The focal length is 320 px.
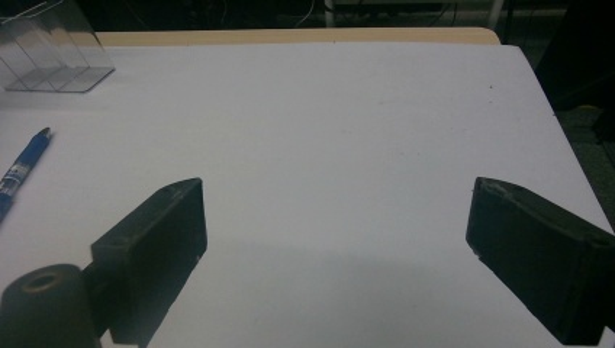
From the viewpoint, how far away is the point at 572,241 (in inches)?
2.41

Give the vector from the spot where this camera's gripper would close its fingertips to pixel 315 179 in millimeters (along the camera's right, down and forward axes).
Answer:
(-2, -2, 121)

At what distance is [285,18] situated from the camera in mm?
2001

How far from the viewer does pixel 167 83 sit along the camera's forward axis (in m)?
0.355

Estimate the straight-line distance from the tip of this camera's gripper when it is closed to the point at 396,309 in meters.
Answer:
0.092

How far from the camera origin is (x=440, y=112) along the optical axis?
0.271 m

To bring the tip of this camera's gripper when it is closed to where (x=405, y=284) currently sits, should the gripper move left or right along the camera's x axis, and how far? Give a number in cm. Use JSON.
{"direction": "right", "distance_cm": 4.5}

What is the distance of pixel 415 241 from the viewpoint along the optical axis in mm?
191

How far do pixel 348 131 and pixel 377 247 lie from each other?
11.1 centimetres

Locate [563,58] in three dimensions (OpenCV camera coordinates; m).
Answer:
(0.826, -0.369, 1.007)

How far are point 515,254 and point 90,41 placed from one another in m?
0.440

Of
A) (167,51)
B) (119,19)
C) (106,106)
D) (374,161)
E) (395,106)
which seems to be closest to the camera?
(374,161)

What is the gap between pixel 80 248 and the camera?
21.2cm

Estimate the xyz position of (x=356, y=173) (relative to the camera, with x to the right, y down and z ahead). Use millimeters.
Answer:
(36, 0, 233)

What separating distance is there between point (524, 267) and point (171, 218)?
0.085 meters

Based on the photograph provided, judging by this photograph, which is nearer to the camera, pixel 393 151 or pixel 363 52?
pixel 393 151

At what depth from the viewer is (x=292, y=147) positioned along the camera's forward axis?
259mm

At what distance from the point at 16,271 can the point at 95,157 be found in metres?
0.108

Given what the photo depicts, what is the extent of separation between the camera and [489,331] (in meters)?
0.153

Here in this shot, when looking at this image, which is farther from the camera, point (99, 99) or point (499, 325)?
point (99, 99)

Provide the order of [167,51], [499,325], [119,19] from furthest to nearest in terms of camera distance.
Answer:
1. [119,19]
2. [167,51]
3. [499,325]

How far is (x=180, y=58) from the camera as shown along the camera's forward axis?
397 mm

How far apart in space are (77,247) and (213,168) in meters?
0.105

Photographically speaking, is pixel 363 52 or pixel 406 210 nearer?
pixel 406 210

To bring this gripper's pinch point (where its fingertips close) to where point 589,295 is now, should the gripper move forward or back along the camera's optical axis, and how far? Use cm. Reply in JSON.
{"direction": "back", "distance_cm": 5.2}

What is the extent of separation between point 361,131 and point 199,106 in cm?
16.5

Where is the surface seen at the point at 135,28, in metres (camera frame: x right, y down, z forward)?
(-0.796, -0.676, 1.456)
